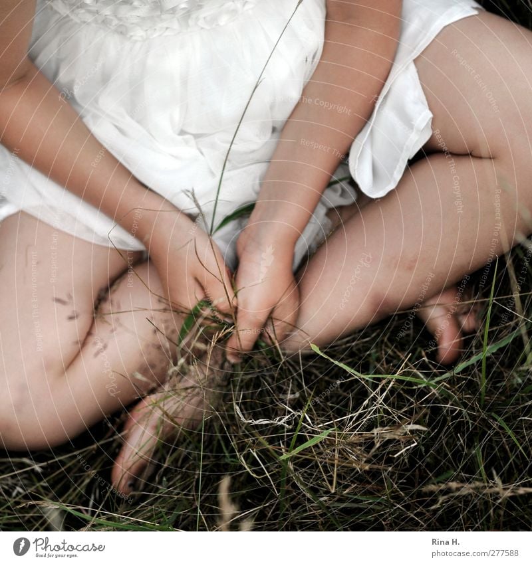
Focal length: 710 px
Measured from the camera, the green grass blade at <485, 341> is 61.5cm away.
